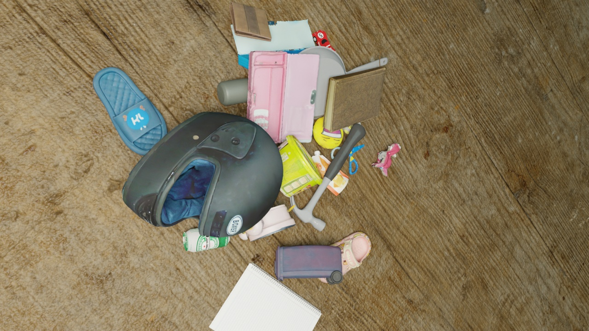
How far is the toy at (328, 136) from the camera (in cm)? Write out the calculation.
Opposite edges: (313, 125), (341, 143)
Physical span ≈ 9.2 cm
Span in the image = √((341 − 313)² + (143 − 125)²) = 33 px
Focal length ≈ 420 px
Depth = focal length × physical span ÷ span in the image = 420 × 9.2 ÷ 33 = 117.1 cm
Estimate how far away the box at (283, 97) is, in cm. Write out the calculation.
Opposite edges: (279, 51), (279, 143)
Physical span ≈ 22.9 cm
Span in the image = 143 − 51 = 92 px
Depth = focal length × physical span ÷ span in the image = 420 × 22.9 ÷ 92 = 104.5 cm
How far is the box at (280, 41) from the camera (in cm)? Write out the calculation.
Opposite edges: (236, 47), (311, 31)
Physical span ≈ 20.6 cm
Span in the image = √((311 − 236)² + (47 − 31)²) = 77 px
Depth = focal length × physical span ÷ span in the image = 420 × 20.6 ÷ 77 = 112.4 cm
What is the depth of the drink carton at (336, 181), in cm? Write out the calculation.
Opposite edges: (311, 156), (346, 186)
Physical span ≈ 12.5 cm
Span in the image = √((346 − 311)² + (186 − 156)²) = 46 px
Depth = focal length × physical span ÷ span in the image = 420 × 12.5 ÷ 46 = 114.1 cm
